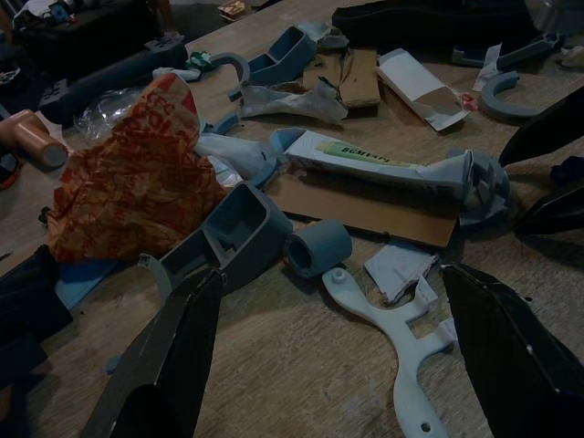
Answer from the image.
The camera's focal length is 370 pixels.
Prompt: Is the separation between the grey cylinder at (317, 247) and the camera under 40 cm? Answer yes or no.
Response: Yes

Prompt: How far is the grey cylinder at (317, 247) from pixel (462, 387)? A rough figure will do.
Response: Approximately 10 cm

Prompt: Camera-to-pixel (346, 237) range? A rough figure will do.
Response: Approximately 22 cm

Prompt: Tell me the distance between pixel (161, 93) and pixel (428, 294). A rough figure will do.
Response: Approximately 22 cm

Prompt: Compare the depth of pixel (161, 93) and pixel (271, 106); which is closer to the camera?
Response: Pixel (161, 93)

